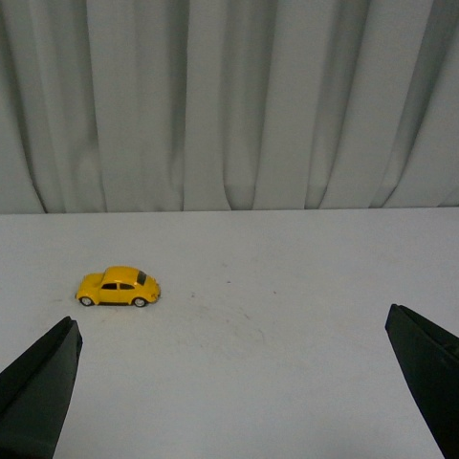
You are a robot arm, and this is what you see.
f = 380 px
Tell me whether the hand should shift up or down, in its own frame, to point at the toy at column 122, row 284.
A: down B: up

A: down

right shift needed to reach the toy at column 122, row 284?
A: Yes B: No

B: No

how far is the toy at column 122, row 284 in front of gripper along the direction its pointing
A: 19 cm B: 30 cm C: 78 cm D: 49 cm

B: 30 cm

